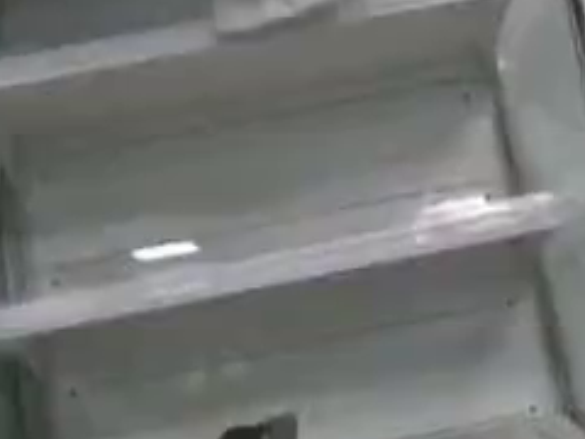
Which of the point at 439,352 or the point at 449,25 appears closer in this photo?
the point at 449,25

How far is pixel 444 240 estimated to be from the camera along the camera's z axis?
1.09 m

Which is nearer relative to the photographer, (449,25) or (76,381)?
(449,25)

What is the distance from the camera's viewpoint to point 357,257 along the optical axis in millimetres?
1081

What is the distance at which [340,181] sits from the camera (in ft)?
4.83

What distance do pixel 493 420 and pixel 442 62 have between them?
64.4 cm

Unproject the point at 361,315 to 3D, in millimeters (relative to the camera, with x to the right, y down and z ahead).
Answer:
(128, 172, 1432)

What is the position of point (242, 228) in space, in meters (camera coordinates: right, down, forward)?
(-0.082, 0.016, 1.471)

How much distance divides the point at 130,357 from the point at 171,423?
0.442 ft

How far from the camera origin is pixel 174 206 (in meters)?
1.48

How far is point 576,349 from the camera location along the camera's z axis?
121.8 cm

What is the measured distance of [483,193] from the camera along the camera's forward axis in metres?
1.46

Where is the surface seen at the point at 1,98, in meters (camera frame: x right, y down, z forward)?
(-0.412, -0.173, 1.239)

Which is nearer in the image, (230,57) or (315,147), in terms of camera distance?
(230,57)

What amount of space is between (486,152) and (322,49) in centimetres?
38.6

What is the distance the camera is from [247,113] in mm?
1481

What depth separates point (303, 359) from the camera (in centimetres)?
143.0

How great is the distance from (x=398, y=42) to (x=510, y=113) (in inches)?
9.82

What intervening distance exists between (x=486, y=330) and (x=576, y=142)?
0.48 metres

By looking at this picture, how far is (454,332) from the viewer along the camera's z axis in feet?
4.65

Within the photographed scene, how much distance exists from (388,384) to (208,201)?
45.7 centimetres
